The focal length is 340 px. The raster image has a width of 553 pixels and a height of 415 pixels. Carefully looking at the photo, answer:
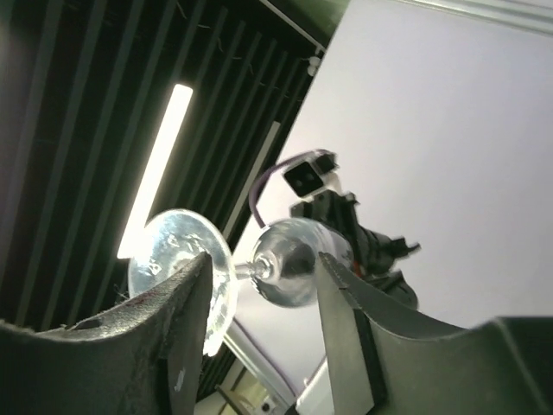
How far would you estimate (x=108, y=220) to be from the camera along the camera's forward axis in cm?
194.7

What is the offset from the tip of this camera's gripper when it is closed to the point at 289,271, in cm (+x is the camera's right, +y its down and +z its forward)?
(1.2, 2.2, 8.2)

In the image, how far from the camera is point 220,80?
1979mm

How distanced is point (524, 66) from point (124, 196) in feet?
6.205

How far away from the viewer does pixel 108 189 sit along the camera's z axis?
1811 mm

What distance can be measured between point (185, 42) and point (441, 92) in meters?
1.441

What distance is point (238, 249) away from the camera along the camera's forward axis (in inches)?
41.16

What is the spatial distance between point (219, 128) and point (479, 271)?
1.803 m

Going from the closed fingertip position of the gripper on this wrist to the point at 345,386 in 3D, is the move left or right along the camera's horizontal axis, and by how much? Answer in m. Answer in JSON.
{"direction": "right", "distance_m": 0.023}

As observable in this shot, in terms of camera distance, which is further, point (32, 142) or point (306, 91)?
point (306, 91)

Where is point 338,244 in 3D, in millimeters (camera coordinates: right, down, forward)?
(49, 27, 271)

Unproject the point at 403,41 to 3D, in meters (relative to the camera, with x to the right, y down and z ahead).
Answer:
(0.276, -0.367, 0.731)

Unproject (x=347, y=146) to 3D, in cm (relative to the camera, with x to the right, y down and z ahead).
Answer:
(17.2, -15.4, 81.5)

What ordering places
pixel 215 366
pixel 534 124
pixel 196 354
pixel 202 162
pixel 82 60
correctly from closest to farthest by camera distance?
pixel 196 354 < pixel 534 124 < pixel 82 60 < pixel 202 162 < pixel 215 366

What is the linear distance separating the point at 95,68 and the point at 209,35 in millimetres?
625

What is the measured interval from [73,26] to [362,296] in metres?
1.784

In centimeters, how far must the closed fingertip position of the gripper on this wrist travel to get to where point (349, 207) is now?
22.6

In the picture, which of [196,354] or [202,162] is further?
[202,162]

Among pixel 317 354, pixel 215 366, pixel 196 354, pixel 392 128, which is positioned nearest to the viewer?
pixel 196 354

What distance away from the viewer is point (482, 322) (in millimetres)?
655

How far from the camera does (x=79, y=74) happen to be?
1.431m

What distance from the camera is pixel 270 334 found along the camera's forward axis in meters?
0.963

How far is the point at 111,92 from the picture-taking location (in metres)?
1.552

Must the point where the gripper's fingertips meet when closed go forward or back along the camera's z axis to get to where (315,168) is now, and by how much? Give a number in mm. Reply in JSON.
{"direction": "forward", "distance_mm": 236}

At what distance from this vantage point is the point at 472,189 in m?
0.661

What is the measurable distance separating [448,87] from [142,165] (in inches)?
66.00

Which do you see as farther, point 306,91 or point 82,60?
point 306,91
